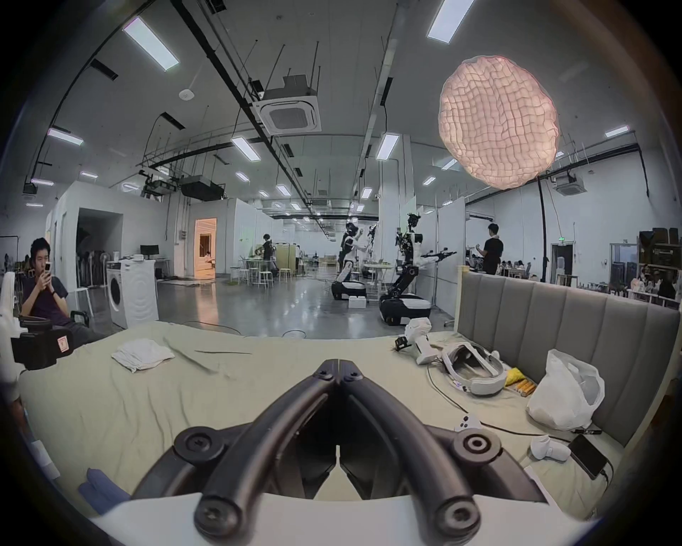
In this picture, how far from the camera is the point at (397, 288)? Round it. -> 2.7 meters.
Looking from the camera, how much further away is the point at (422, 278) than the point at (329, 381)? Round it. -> 3.9 meters.
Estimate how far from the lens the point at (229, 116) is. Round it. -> 3.2 meters.
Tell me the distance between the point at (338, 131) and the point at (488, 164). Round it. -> 5.5 meters.
